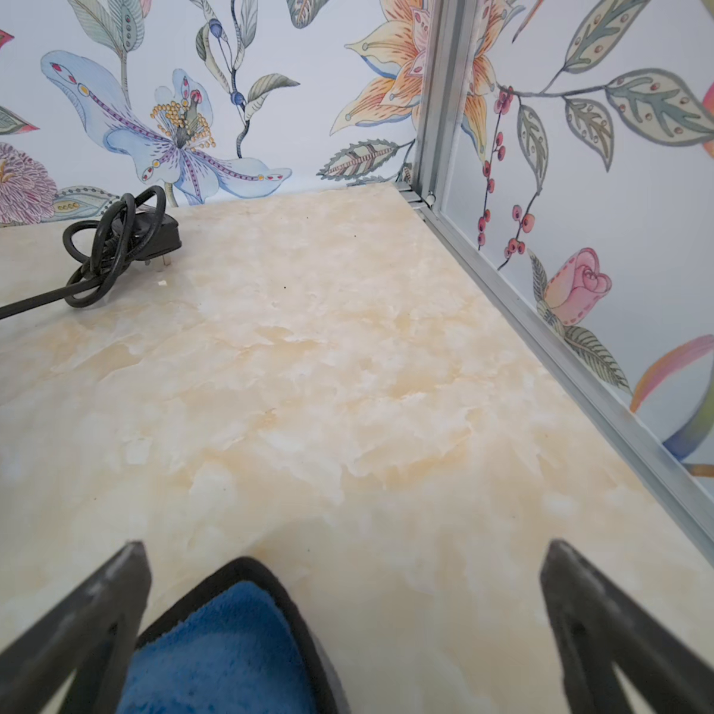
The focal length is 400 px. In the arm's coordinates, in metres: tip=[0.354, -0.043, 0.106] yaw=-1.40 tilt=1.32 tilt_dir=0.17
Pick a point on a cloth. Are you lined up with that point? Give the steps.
Cloth: at (220, 650)
Where the gripper would land if it went straight down: (344, 675)
Error right in the picture ≈ -0.041 m
Error up in the picture ≈ -0.001 m
Picture right, in the arm's axes = (cos(yaw), sin(yaw)) = (cos(-1.40), sin(-1.40)) = (0.170, -0.985)
Picture up, in the arm's axes = (-sin(yaw), cos(yaw)) = (0.985, 0.170)
Move = error right × picture right + error up × picture up = -0.041 × (0.170, -0.985) + (-0.001) × (0.985, 0.170) = (-0.008, 0.040) m
New position = tip + move = (0.354, -0.043) + (-0.008, 0.040) = (0.346, -0.003) m
Distance to move = √((-0.008)² + 0.040²) = 0.041 m
Lined up (within 0.02 m)? 0.041 ≥ 0.02, so no
